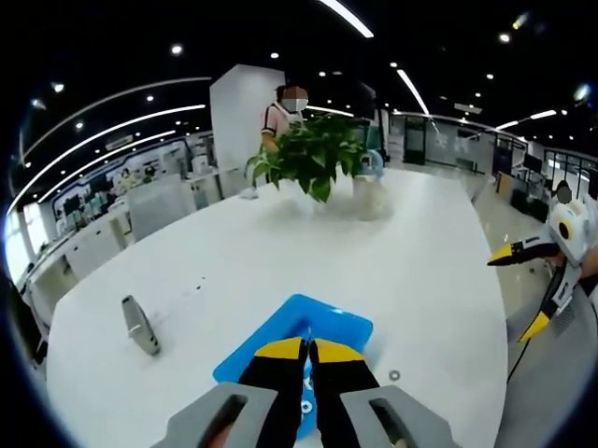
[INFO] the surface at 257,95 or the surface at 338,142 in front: surface at 338,142
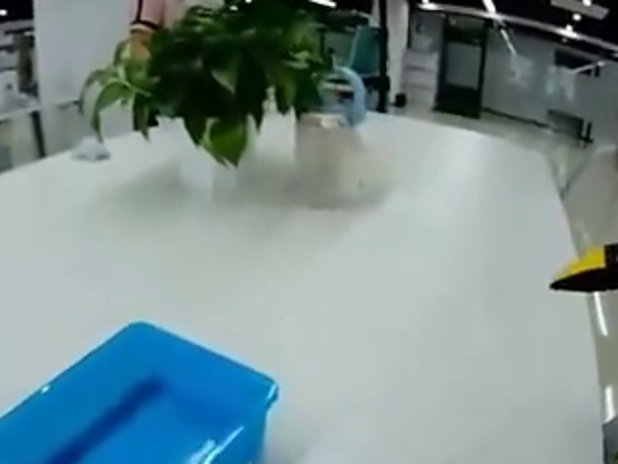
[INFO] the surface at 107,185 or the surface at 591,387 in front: surface at 591,387
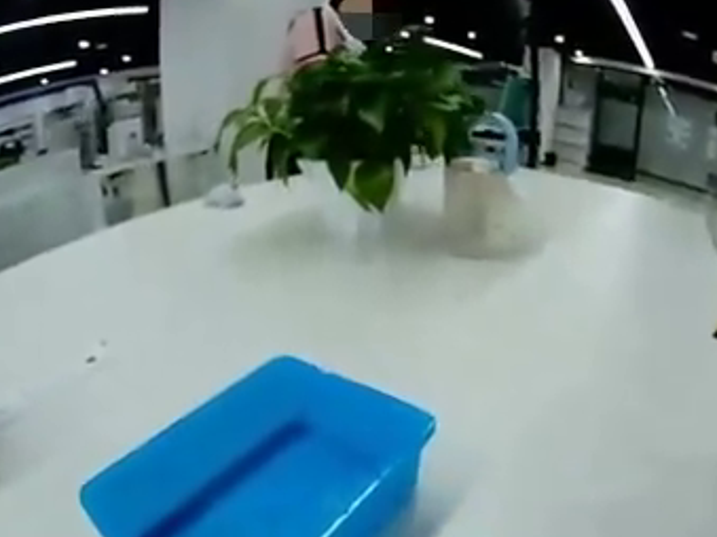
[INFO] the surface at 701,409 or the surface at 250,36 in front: surface at 701,409
